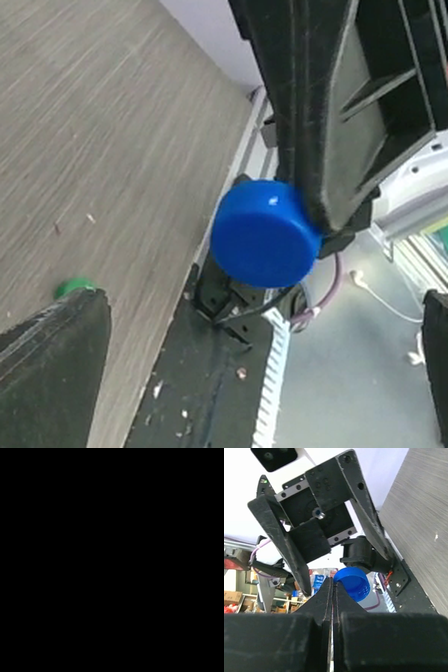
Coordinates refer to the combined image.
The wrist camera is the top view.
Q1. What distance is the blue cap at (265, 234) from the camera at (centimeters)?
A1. Close to 15.5cm.

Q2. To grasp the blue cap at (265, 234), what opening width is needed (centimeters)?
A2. Looks like 2.9cm.

